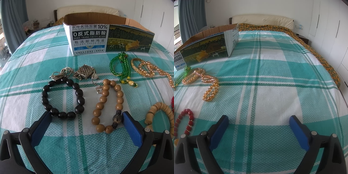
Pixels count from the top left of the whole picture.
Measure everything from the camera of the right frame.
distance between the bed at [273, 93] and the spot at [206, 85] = 146 millimeters
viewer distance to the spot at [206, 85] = 157 millimeters
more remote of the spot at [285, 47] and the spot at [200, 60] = the spot at [285, 47]
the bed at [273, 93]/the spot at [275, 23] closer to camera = the bed at [273, 93]
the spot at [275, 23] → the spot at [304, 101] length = 2333 millimeters
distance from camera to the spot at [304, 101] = 134 millimeters
